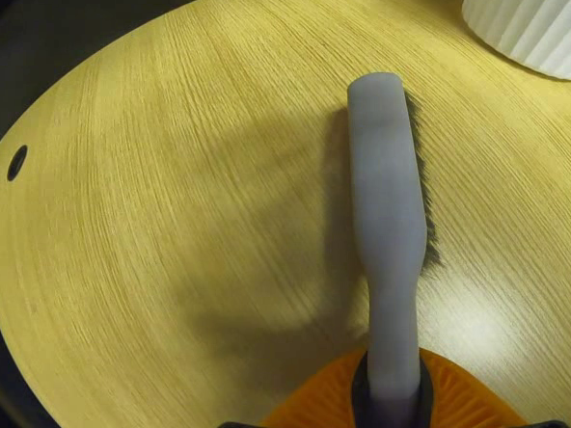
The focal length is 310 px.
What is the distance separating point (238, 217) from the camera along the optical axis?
0.588ft

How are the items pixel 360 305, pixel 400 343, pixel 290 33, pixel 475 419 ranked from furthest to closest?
pixel 290 33
pixel 360 305
pixel 400 343
pixel 475 419

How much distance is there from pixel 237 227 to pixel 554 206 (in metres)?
0.197

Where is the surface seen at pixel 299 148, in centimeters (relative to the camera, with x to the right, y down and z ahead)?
(0.7, -4.4, 18.3)

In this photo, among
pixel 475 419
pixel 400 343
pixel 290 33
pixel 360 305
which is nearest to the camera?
pixel 475 419

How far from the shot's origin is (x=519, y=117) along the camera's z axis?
0.522 feet

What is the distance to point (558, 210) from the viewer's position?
0.136 meters

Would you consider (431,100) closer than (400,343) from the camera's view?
No

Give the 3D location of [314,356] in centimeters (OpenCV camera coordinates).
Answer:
(1.0, 8.6, 14.9)

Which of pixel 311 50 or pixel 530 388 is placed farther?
pixel 311 50

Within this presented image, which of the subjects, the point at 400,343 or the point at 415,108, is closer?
the point at 400,343

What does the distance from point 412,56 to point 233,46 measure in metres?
0.146

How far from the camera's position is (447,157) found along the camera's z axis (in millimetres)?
163

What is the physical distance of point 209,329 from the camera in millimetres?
166

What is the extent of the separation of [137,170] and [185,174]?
0.046 metres

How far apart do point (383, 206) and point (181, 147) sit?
0.485 ft

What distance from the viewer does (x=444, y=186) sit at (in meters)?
0.158

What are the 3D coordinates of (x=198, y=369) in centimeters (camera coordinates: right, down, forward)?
(-6.2, 10.3, 16.2)

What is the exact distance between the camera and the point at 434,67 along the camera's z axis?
7.23 inches

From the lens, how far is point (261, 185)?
0.181 meters

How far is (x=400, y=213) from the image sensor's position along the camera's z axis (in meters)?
0.120

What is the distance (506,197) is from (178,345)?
0.740 ft

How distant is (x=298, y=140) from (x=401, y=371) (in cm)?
15.2
